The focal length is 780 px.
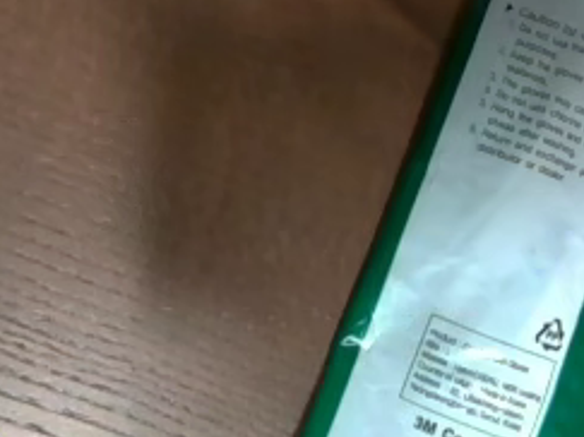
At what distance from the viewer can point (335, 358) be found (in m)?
0.198

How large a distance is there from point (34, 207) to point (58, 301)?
0.078 feet

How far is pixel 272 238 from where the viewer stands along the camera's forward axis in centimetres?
19.9

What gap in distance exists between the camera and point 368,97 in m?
0.200

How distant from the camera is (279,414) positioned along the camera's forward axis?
0.201 metres

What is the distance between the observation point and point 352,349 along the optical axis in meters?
0.197

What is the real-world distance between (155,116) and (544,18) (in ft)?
0.327

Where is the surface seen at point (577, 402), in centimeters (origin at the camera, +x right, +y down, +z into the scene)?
(7.1, 4.5, 19.0)

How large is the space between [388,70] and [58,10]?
83 mm

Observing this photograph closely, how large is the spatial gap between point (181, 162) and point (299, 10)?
49 millimetres

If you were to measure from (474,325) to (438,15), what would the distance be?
80 mm

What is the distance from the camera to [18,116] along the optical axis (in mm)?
193

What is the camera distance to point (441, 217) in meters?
0.192

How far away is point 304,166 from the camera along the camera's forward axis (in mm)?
199

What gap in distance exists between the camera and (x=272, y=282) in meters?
0.200

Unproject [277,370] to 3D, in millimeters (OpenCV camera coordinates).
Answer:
(-3, 39, 200)

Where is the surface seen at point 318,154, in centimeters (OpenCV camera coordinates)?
(0.7, -1.6, 19.9)

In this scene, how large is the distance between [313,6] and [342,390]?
0.097m
